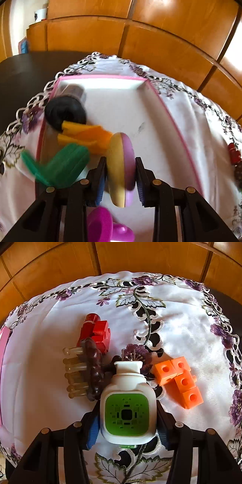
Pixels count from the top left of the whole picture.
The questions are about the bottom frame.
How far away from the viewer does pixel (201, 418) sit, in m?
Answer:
Approx. 0.104 m.
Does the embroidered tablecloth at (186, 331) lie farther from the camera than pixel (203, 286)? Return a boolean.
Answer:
False
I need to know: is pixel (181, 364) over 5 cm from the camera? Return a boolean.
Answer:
True
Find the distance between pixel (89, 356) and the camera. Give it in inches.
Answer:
Approx. 3.8 in.
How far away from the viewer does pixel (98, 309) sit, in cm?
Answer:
Approx. 20.0 cm.
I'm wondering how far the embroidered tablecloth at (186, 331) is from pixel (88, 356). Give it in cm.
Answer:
Approx. 15.6 cm.
